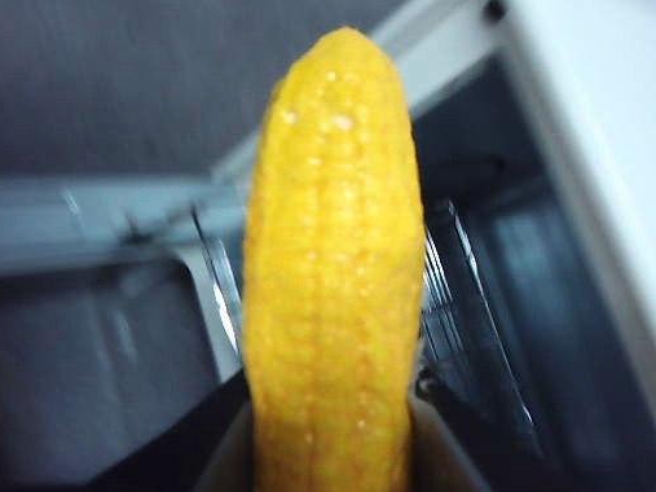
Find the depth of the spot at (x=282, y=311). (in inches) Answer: 3.8 in.
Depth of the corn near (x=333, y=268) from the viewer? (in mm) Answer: 96 mm.
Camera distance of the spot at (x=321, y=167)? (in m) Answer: 0.098 m.
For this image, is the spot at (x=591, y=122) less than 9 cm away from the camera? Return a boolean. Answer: False
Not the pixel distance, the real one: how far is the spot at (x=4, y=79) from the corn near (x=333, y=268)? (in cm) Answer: 23.9 cm.
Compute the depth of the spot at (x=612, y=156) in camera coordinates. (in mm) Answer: 163 mm.
